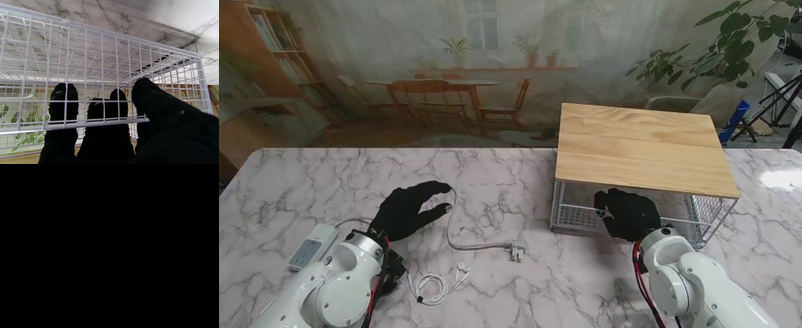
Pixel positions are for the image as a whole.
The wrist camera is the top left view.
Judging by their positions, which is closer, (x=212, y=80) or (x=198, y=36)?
(x=198, y=36)

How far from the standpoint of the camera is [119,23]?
139mm

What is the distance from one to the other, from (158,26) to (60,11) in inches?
4.20

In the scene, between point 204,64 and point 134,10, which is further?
point 204,64

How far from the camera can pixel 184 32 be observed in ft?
0.511

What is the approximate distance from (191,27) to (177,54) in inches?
1.39

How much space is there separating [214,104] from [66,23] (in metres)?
1.015

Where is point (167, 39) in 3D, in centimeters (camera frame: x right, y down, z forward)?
(8.3, -6.0, 17.2)

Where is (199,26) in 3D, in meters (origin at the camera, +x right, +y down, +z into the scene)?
(0.109, -0.067, 0.144)

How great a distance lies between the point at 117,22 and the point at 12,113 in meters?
0.599

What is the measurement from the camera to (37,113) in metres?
0.542

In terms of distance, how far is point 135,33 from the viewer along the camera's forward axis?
15.7 centimetres

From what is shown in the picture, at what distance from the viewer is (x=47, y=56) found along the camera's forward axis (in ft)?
0.641

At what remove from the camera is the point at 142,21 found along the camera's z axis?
13.5 centimetres

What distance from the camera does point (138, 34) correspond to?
0.158 metres

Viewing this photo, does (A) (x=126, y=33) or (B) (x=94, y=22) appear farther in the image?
(A) (x=126, y=33)

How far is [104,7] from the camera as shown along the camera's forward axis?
11.7 cm

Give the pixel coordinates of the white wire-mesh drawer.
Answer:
(101,75)
